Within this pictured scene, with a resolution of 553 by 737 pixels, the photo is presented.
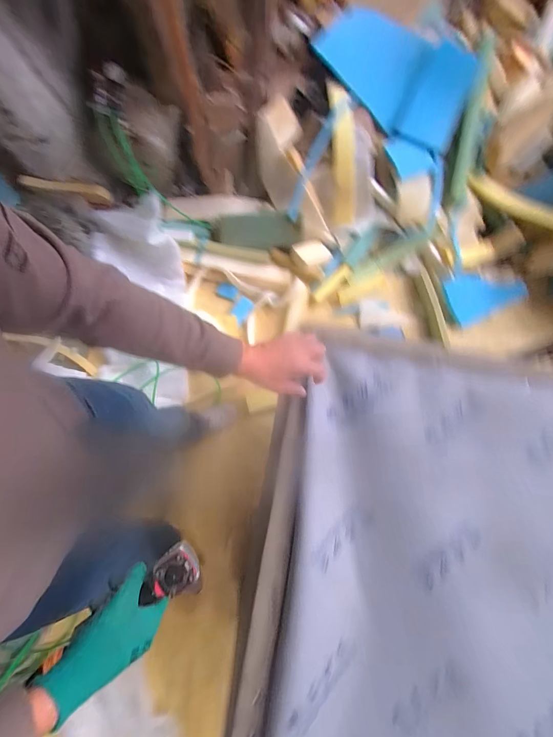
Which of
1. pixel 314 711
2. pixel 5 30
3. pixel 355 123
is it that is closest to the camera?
pixel 314 711

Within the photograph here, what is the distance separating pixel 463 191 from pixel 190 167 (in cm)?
125.3

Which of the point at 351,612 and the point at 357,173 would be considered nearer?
the point at 351,612

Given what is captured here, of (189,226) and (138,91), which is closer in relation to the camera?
(138,91)

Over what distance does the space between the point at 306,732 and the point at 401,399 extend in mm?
569

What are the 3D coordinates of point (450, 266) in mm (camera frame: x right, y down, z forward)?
(784, -461, 1357)

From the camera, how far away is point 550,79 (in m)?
1.308

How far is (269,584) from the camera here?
57.8 cm

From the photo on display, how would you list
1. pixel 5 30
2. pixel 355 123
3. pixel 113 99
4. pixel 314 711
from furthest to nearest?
pixel 355 123 → pixel 113 99 → pixel 5 30 → pixel 314 711

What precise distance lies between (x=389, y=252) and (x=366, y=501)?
114.7 cm

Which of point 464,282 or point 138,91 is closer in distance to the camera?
point 138,91

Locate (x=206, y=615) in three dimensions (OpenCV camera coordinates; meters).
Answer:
(-0.280, 0.982, 1.195)

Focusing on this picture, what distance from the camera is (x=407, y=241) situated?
1.352m

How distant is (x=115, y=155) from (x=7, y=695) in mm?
1504

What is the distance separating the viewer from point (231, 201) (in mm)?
1398

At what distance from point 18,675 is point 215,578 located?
1.117m

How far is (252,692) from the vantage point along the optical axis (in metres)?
0.505

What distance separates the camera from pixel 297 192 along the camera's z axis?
131.3 cm

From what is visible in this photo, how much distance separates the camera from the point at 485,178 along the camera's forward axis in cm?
127.4

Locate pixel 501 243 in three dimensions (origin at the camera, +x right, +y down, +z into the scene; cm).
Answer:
(96.2, -53.3, 128.5)

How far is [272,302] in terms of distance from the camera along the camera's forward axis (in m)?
1.387

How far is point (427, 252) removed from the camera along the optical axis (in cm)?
134.8

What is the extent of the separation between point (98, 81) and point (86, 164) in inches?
14.17
